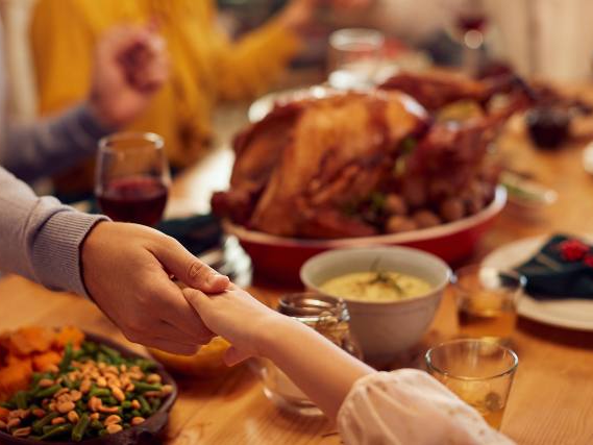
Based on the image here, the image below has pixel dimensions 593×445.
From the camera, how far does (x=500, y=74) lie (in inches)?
86.2

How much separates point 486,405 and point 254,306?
29 cm

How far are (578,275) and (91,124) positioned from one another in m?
1.27

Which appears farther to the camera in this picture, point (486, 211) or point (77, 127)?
point (77, 127)

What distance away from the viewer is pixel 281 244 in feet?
4.42

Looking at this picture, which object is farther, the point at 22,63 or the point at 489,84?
the point at 22,63

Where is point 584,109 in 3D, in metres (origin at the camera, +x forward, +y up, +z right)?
(2.06, 0.28, 0.70)

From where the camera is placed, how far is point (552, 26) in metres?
3.28

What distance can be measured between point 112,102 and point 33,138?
23cm

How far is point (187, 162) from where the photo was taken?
283cm

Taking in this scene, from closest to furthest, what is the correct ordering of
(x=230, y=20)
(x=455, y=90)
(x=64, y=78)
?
1. (x=455, y=90)
2. (x=64, y=78)
3. (x=230, y=20)

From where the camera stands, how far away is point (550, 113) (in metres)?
2.04

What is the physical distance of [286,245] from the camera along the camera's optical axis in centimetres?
135

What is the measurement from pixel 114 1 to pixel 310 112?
1413 mm

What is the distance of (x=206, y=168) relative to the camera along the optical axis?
203 centimetres

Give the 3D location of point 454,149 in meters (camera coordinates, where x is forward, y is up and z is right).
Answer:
(1.45, 0.13, 0.27)

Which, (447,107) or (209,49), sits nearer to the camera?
(447,107)

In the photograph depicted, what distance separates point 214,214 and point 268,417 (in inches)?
18.6

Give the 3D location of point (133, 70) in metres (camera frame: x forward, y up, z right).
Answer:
(2.00, 0.37, -0.39)

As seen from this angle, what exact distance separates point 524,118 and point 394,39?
140cm

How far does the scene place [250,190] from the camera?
55.8 inches

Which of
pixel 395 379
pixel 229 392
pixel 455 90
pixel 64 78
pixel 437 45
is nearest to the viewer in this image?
pixel 395 379

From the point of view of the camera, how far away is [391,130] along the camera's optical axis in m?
1.46
